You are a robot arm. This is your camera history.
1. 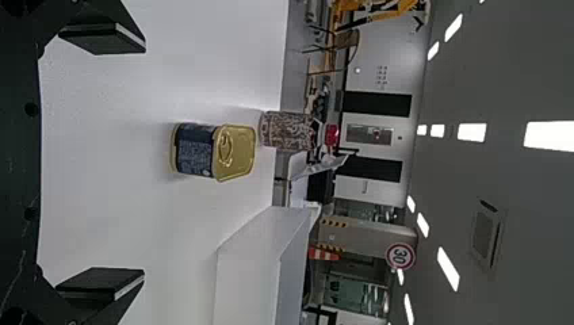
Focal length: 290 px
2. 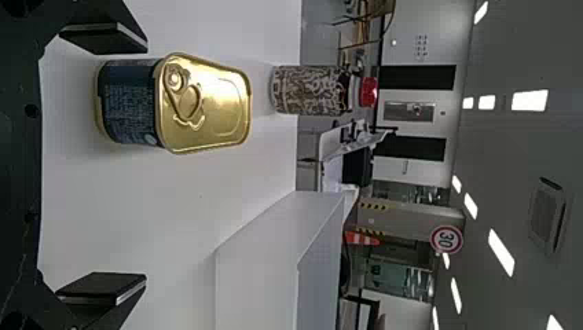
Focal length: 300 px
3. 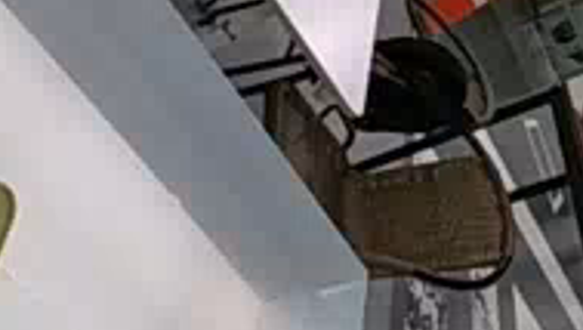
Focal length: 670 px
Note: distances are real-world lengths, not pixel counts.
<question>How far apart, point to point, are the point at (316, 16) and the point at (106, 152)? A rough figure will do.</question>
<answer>0.8 m</answer>
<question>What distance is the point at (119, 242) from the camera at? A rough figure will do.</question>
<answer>0.4 m</answer>
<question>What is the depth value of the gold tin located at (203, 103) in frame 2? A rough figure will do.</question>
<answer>0.2 m</answer>
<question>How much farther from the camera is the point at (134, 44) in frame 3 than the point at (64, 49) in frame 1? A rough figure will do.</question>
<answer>0.2 m</answer>
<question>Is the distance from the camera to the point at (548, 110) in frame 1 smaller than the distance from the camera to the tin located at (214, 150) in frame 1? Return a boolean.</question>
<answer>false</answer>
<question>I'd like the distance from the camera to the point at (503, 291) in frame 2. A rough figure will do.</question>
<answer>4.2 m</answer>
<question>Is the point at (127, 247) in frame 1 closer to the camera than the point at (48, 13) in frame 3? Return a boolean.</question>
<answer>true</answer>
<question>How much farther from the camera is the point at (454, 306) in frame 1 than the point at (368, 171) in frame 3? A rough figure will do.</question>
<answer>2.5 m</answer>
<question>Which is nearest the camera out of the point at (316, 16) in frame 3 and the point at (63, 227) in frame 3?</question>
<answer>the point at (63, 227) in frame 3</answer>
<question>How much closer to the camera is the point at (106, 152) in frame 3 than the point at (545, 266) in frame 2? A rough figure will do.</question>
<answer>2.9 m</answer>
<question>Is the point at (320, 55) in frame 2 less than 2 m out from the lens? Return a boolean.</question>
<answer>false</answer>
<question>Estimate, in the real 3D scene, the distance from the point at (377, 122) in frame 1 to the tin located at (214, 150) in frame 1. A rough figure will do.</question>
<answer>8.4 m</answer>
